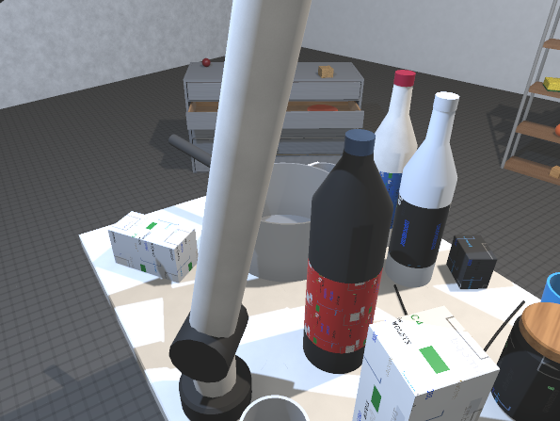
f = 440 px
[request] Quick one: the box at (471, 262) or the surface at (335, 354), which is farther out from the camera?
[reply] the box at (471, 262)
[request] Would the bottle at (424, 201) be farther from the viewpoint than the jar at (547, 364)?
[reply] yep
[request] The surface at (300, 241) — depth? Use cm.
[reply] 66.6 centimetres
